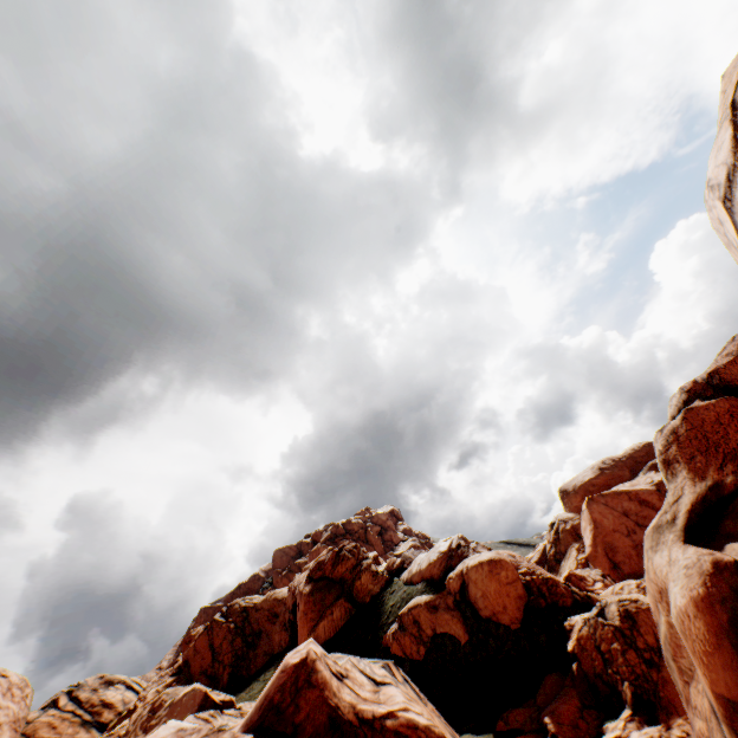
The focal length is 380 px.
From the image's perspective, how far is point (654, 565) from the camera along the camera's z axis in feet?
35.4

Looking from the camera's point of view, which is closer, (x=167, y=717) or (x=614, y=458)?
(x=167, y=717)

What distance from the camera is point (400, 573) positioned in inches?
1757

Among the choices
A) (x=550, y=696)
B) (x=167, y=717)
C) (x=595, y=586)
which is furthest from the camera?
(x=595, y=586)

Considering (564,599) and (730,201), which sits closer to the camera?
(730,201)

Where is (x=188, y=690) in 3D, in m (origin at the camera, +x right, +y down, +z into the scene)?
(-16.95, 30.13, 35.35)

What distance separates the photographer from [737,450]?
11617 millimetres

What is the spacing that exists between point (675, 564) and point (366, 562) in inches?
1657

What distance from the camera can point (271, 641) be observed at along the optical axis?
180 ft

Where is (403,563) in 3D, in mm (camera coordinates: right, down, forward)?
(4142, 23491, 45687)

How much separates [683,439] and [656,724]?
659 inches

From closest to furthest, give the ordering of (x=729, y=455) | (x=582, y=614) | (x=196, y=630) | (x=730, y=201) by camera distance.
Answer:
(x=730, y=201) → (x=729, y=455) → (x=582, y=614) → (x=196, y=630)

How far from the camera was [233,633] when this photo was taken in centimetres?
5618

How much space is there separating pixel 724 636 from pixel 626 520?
58.0 m

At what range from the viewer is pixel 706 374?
14.7m

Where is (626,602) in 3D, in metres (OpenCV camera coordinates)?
(15.98, 14.57, 23.76)

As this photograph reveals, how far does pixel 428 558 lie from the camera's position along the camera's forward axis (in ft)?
127

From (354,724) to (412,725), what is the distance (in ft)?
6.63

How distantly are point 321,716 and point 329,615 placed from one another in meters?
37.1

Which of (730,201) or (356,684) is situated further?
(356,684)

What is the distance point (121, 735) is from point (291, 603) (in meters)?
24.2

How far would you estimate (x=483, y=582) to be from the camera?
31.0 metres

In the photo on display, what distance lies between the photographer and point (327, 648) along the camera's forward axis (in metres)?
42.1
